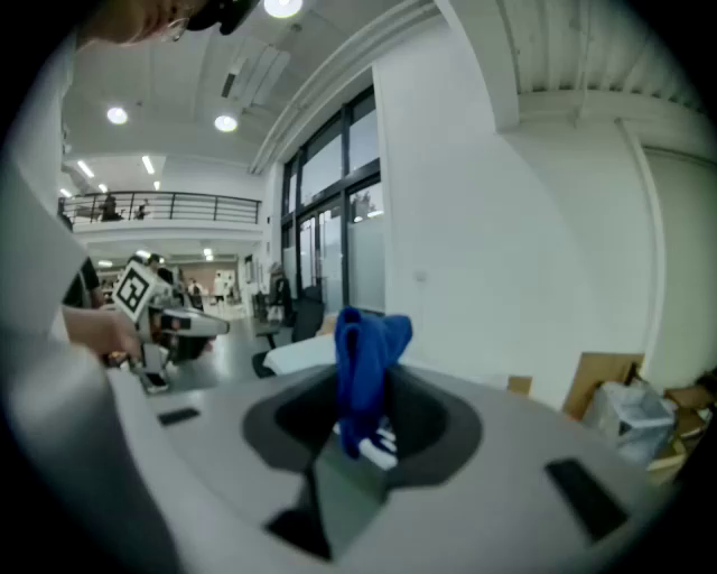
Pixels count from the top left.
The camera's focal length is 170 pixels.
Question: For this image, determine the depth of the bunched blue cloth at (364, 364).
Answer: That's 0.096 m.

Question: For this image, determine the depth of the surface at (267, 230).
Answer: That's 4.185 m.

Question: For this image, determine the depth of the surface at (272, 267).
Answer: That's 3.650 m.

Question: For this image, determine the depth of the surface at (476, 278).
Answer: That's 1.141 m.

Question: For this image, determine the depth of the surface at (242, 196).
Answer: That's 4.015 m.

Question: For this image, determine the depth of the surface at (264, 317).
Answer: That's 3.969 m.

